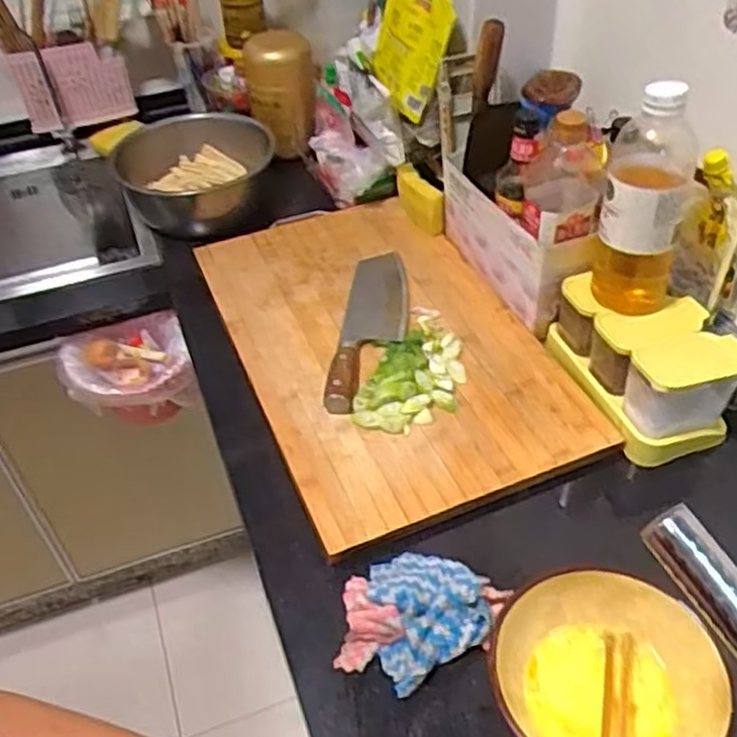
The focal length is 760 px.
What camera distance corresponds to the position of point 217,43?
118.5 centimetres

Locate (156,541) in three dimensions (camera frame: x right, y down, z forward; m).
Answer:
(-0.382, 0.312, 1.374)

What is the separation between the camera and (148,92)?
1.335 meters

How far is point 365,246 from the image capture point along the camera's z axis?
1.016 metres

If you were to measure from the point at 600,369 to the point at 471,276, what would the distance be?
8.61 inches

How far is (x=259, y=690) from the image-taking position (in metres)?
1.396

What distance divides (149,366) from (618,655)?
0.680 m

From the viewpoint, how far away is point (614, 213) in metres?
0.747

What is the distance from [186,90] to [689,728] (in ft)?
3.869

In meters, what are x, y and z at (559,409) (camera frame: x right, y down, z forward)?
(0.204, 0.044, 0.812)

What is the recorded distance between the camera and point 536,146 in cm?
80.8

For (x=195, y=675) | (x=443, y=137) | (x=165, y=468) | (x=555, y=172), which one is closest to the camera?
(x=555, y=172)

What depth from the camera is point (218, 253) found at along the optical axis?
1.037m

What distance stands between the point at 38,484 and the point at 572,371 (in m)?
0.895

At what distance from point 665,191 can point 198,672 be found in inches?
46.54

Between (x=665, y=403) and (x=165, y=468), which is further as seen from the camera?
(x=165, y=468)

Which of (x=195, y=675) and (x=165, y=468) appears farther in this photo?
(x=195, y=675)

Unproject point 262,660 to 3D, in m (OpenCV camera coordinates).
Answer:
(-0.198, 0.548, 1.427)

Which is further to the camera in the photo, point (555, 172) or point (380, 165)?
point (380, 165)

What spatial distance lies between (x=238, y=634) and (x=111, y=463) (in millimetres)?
438

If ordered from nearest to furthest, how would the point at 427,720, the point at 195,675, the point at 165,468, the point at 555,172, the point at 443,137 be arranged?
the point at 427,720, the point at 555,172, the point at 443,137, the point at 165,468, the point at 195,675

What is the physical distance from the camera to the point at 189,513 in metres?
1.342

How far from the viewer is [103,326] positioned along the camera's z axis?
1.033 metres
